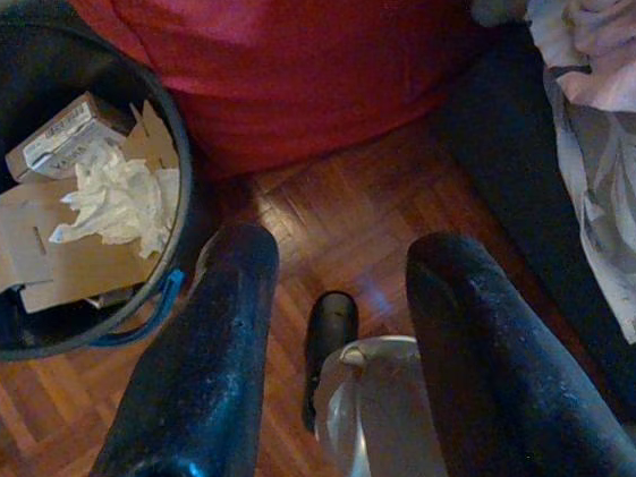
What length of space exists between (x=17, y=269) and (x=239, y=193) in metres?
0.290

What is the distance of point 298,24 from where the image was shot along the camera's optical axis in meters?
0.360

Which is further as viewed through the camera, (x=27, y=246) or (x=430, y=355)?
(x=27, y=246)

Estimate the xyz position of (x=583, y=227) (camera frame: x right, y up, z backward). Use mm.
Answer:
(251, 11, -439)

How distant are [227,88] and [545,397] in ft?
1.296

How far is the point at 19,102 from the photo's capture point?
48.6 cm

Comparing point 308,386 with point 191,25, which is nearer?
point 191,25

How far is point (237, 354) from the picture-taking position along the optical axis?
0.063 m

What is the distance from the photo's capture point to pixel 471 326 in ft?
0.231

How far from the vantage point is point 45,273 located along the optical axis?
477 millimetres

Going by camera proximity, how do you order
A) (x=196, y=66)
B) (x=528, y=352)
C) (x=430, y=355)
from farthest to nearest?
(x=196, y=66), (x=430, y=355), (x=528, y=352)

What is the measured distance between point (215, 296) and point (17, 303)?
50.4 centimetres

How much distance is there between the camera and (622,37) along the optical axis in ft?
0.883

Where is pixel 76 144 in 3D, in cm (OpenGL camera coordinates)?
(-27.0, 10.5, -50.7)

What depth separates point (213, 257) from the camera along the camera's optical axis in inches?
3.29

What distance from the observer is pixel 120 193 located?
51.4cm

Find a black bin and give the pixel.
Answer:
(177, 147)

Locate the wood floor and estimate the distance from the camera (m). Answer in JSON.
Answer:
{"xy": [341, 205], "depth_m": 0.654}
